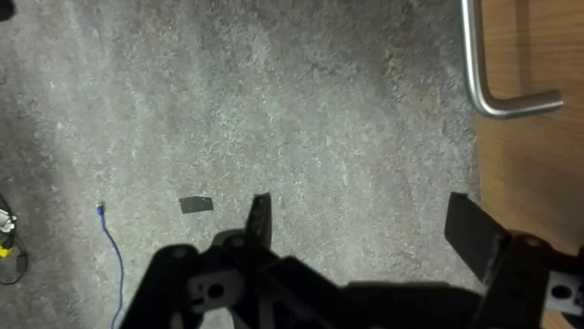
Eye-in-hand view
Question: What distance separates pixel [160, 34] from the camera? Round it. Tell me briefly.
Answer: The depth is 0.88 meters.

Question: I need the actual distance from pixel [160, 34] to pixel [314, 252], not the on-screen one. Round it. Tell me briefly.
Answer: Close to 0.74 meters.

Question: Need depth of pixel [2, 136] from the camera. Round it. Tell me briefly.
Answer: About 1.00 meters from the camera.

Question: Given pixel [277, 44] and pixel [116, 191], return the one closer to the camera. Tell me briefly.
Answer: Pixel [277, 44] is nearer.

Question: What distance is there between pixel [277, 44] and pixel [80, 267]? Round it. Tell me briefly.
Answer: roughly 0.96 meters

